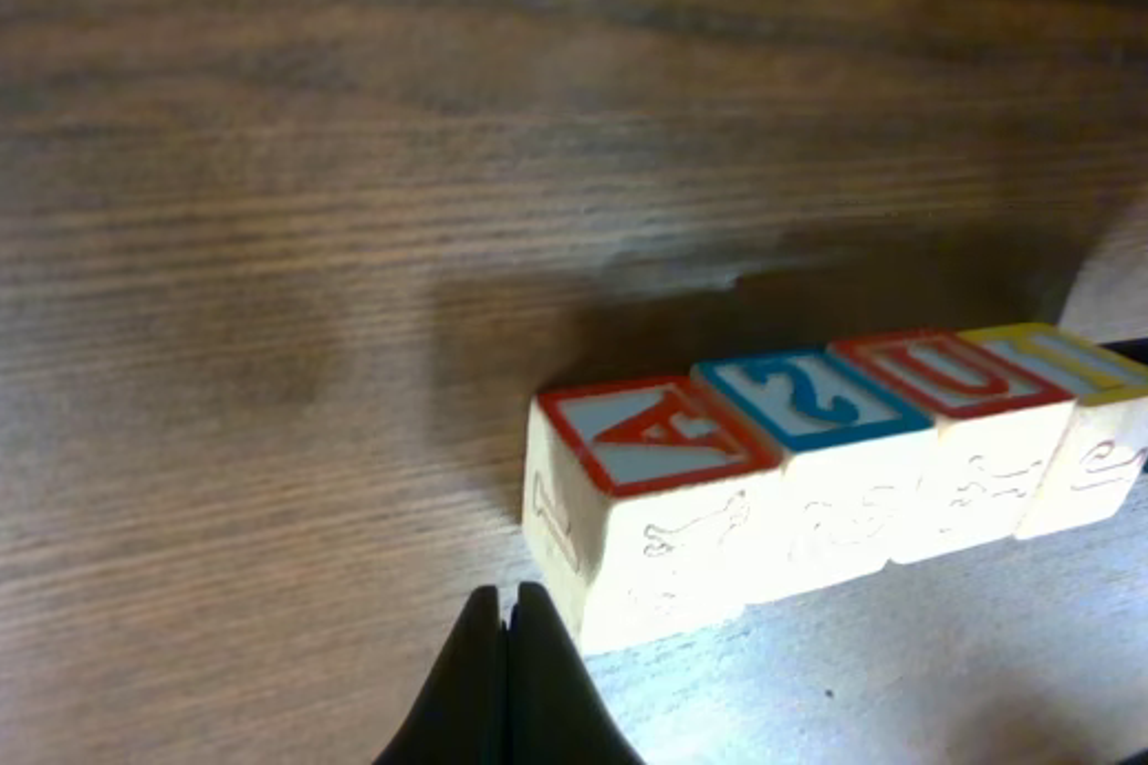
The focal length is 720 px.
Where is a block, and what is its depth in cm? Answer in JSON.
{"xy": [1129, 396], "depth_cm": 12.8}
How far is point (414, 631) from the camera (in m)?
0.139
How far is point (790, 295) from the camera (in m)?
0.131
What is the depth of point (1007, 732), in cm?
26.5
